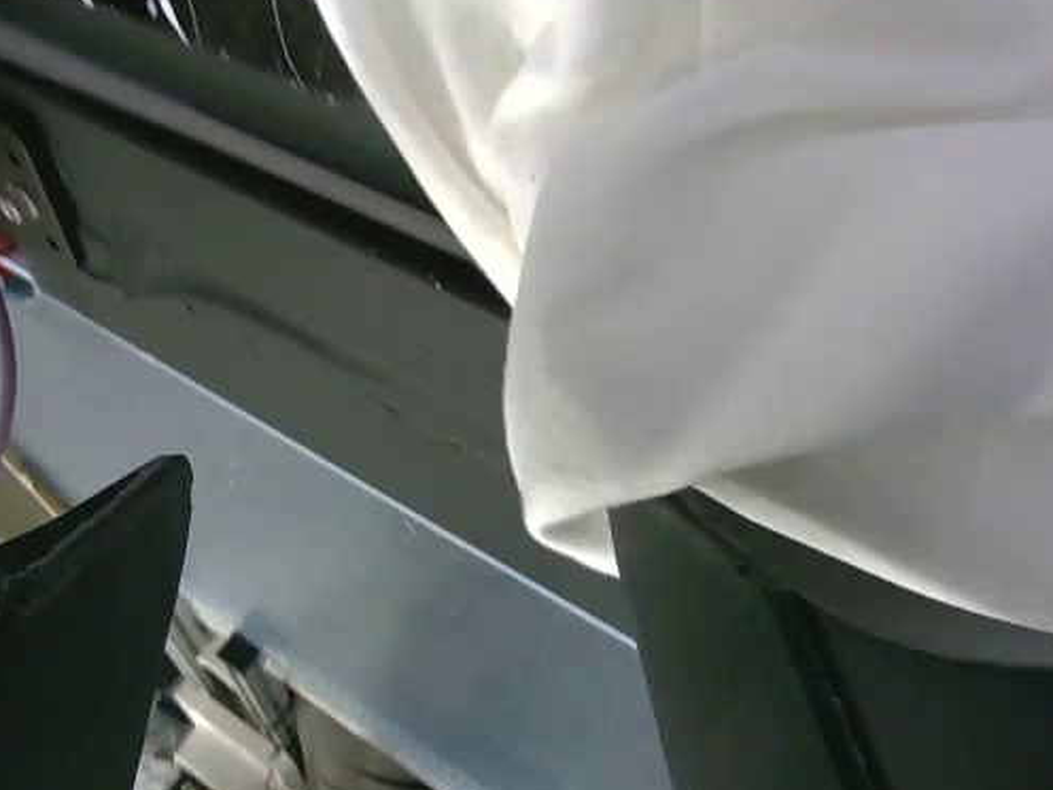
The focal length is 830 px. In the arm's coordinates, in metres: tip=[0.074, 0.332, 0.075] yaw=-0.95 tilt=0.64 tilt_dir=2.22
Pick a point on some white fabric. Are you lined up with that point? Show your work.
White fabric: at (735, 107)
Where the gripper would land if lowered straight down: (574, 274)
Offset right in the image ≈ 0.026 m
Offset up in the image ≈ 0.061 m
Image right, in the arm's axes = (cos(yaw), sin(yaw)) = (cos(-0.95), sin(-0.95)) = (0.582, -0.813)
Image up, in the arm's axes = (-sin(yaw), cos(yaw)) = (0.813, 0.582)
Move = offset right × image right + offset up × image up = 0.026 × (0.582, -0.813) + 0.061 × (0.813, 0.582) = (0.065, 0.014) m
New position = tip + move = (0.074, 0.332) + (0.065, 0.014) = (0.139, 0.346) m
Length of the move = √(0.065² + 0.014²) = 0.066 m
Lined up (within 0.02 m)? 0.066 ≥ 0.02, so no
